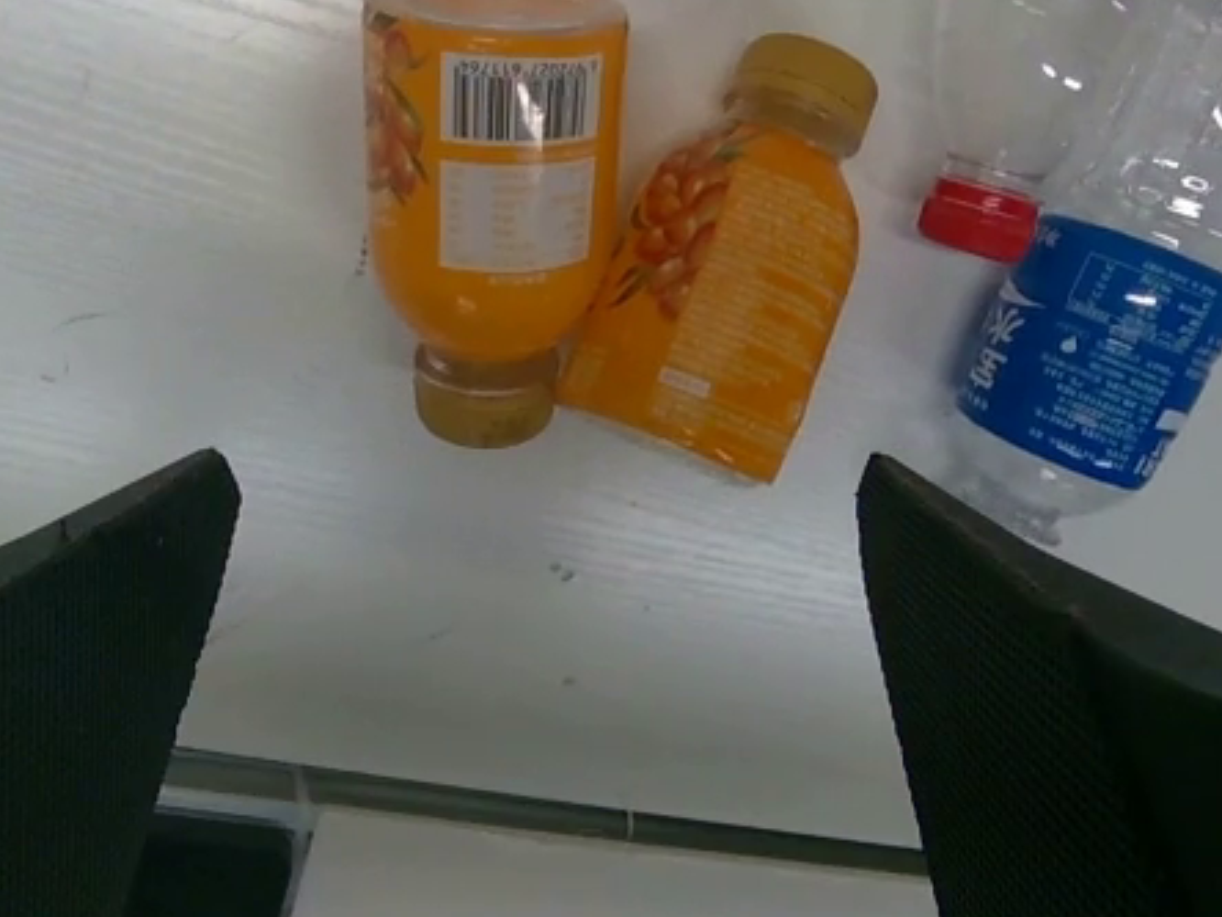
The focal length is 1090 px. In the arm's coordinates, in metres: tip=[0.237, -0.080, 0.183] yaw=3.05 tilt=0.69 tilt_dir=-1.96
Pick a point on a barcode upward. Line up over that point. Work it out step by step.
Barcode upward: at (499, 202)
Where the gripper would land: (450, 309)
Offset right in the image ≈ 0.011 m
Offset up in the image ≈ 0.027 m
Image right, in the arm's axes = (cos(yaw), sin(yaw)) = (cos(3.05), sin(3.05)) = (-0.996, 0.091)
Image up, in the arm's axes = (-sin(yaw), cos(yaw)) = (-0.091, -0.996)
Move = offset right × image right + offset up × image up = 0.011 × (-0.996, 0.091) + 0.027 × (-0.091, -0.996) = (-0.013, -0.026) m
Target = tip + move = (0.237, -0.080) + (-0.013, -0.026) = (0.224, -0.106) m
Length of the move = √((-0.013)² + (-0.026)²) = 0.029 m
Lined up already (within 0.02 m)? 0.029 ≥ 0.02, so no
